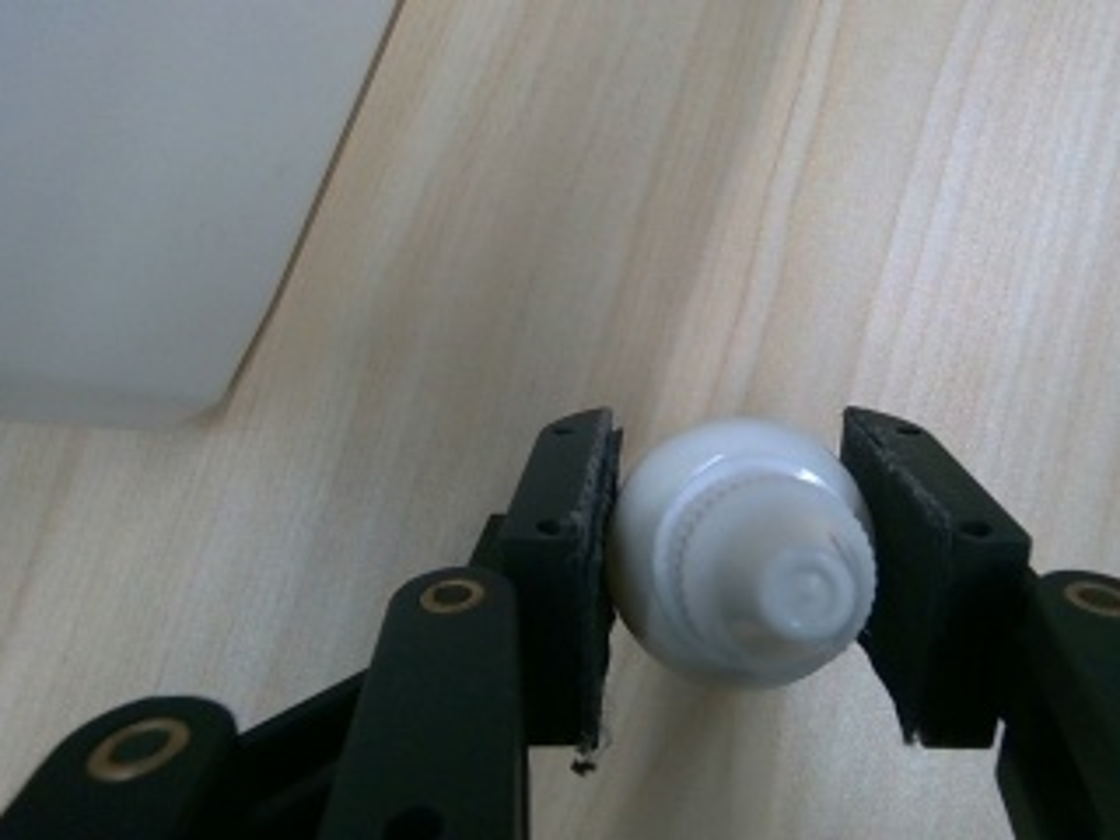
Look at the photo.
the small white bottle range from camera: 0.077 metres
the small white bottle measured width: 0.029 metres
